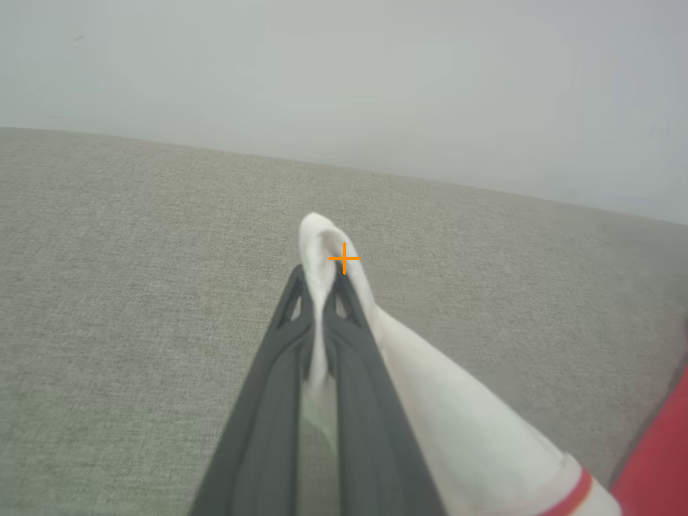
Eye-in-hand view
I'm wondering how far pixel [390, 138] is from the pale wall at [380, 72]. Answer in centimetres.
About 9.7 centimetres

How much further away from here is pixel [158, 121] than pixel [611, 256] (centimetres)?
About 16.2 centimetres

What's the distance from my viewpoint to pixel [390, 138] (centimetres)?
About 52.9 centimetres

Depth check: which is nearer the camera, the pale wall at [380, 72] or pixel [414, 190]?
Pixel [414, 190]

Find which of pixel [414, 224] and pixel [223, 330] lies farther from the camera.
Pixel [414, 224]

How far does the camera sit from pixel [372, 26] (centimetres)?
About 42.7 centimetres

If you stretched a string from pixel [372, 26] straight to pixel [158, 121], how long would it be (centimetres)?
About 32.3 centimetres

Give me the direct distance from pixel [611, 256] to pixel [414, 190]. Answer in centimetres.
About 19.3 centimetres

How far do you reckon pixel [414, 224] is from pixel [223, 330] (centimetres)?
About 18.1 centimetres

